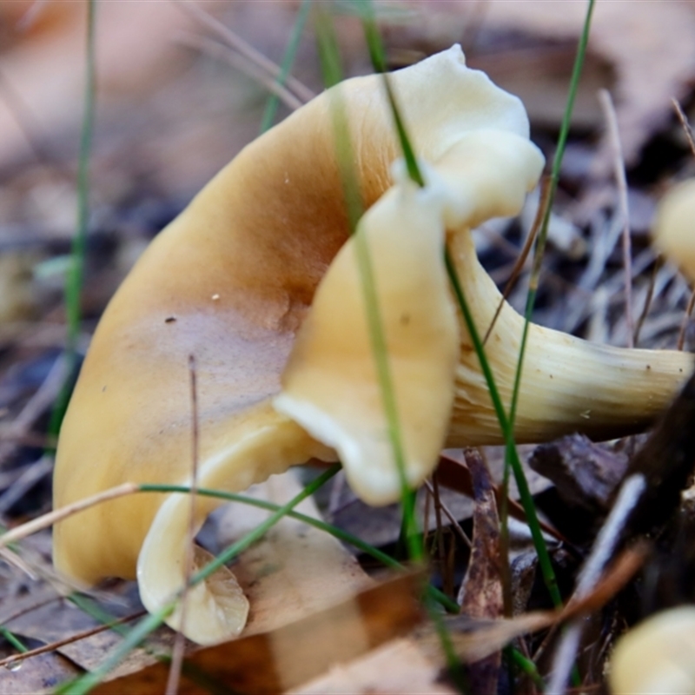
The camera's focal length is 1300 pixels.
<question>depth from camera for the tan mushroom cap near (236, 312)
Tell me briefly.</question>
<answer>Close to 158 millimetres.</answer>
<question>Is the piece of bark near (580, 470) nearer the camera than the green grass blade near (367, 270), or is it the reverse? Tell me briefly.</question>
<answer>The green grass blade is closer to the camera.</answer>
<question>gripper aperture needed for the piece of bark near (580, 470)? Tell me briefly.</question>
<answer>About 8 millimetres, judging by the image.</answer>
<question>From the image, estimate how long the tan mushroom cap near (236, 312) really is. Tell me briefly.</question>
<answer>Somewhere around 74 millimetres.</answer>
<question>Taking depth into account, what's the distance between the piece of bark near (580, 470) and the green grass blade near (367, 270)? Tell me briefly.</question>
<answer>It comes to 47 millimetres.</answer>
